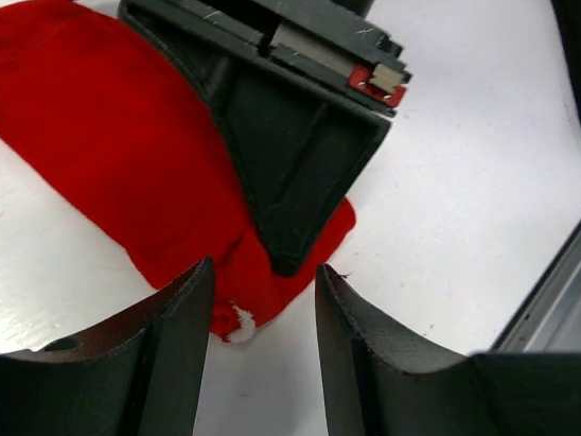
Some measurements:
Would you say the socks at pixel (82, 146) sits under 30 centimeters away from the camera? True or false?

true

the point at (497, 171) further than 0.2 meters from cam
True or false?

true

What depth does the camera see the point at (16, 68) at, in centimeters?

I'd say 18.5 centimeters.

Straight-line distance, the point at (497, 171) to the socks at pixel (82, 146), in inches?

approx 10.5 inches

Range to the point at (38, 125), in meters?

The camera is 0.182 meters from the point at (38, 125).

